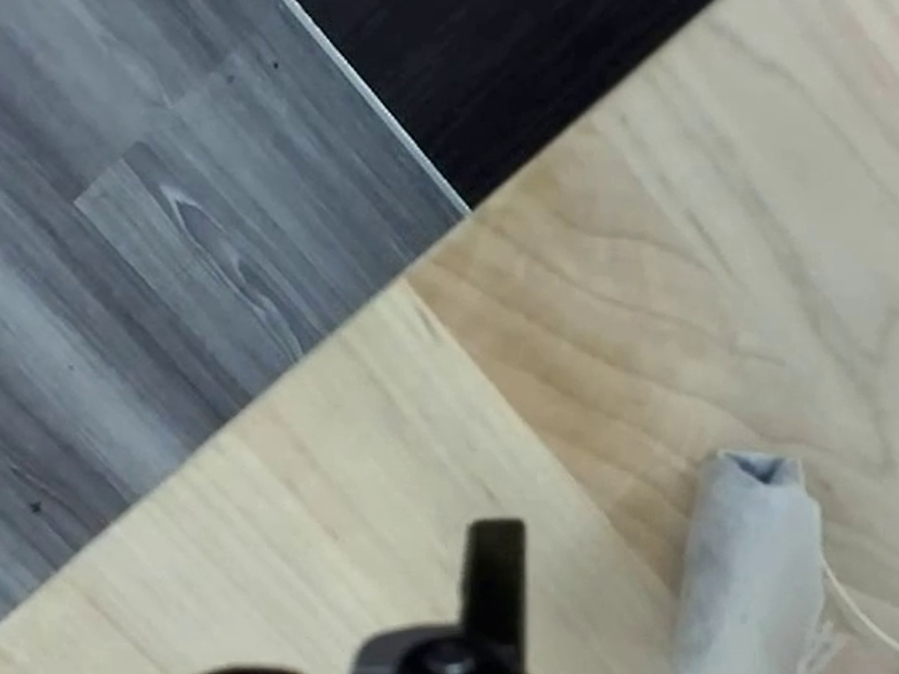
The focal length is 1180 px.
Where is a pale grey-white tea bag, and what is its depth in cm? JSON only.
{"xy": [750, 621], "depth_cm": 19.5}
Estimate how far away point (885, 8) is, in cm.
19.6
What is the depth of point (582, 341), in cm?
21.1
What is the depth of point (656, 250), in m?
0.207
